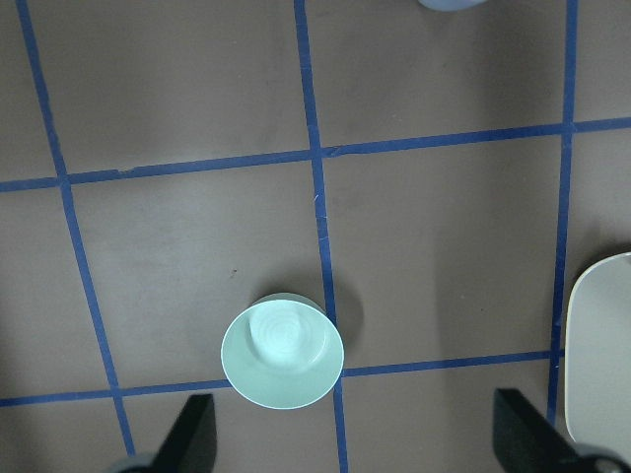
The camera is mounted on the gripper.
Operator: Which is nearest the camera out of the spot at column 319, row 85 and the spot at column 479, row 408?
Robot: spot at column 319, row 85
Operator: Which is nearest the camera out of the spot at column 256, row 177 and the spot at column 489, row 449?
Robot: spot at column 256, row 177
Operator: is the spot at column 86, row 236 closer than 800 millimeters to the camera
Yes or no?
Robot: yes
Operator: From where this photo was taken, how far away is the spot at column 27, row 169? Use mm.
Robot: 442
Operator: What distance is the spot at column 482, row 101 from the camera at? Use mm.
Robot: 423
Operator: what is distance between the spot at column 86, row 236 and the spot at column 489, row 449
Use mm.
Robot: 504
